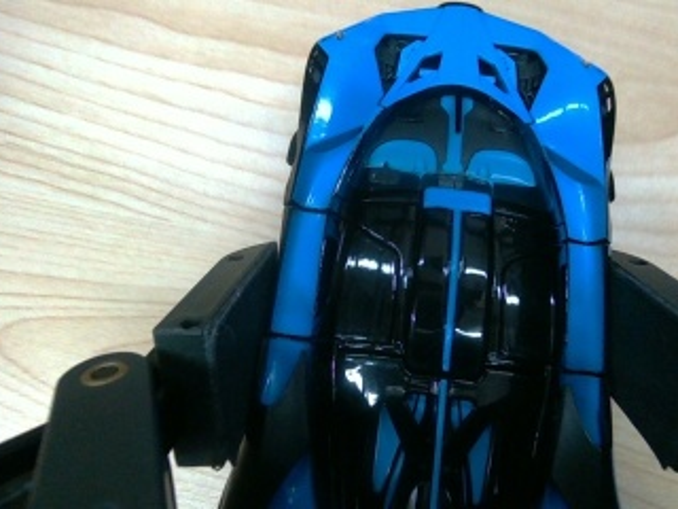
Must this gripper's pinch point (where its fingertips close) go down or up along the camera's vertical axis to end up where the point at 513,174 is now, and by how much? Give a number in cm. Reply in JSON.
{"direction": "up", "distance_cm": 2.1}

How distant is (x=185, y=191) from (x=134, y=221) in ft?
0.06

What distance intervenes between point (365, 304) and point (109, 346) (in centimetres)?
8.9

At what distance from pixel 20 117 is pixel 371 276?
14.4 centimetres

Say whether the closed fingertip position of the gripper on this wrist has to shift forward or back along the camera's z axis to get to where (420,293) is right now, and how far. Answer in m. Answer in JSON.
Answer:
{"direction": "back", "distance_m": 0.032}

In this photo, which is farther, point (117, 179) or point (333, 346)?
point (117, 179)

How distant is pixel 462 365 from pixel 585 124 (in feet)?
0.16

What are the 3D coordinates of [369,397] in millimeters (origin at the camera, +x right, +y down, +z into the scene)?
(5, 24, 77)

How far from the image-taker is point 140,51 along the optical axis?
0.540ft

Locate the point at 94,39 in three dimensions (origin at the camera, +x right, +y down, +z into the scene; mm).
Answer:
(-84, -75, 168)

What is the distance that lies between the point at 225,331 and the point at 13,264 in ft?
0.36

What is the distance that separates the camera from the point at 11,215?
0.493 feet

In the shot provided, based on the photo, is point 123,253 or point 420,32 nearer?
point 420,32

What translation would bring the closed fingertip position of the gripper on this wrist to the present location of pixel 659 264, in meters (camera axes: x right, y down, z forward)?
(0.075, -0.004, 0.016)

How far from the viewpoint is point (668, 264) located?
0.13 m

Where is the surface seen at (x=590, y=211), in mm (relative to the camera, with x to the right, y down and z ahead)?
(45, -8, 78)

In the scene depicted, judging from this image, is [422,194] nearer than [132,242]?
Yes

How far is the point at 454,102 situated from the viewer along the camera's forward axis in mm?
85

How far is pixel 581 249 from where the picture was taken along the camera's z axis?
3.05 inches

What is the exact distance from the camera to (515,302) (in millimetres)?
77

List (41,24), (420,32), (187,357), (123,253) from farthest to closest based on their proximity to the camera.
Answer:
(41,24) → (123,253) → (420,32) → (187,357)

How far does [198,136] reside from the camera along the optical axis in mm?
153

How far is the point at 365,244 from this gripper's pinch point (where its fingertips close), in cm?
3.3

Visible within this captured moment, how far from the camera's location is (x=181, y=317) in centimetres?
7.0

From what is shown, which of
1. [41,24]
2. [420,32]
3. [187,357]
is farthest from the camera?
[41,24]

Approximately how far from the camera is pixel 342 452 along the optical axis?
0.253 feet

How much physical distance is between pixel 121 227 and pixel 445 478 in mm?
118
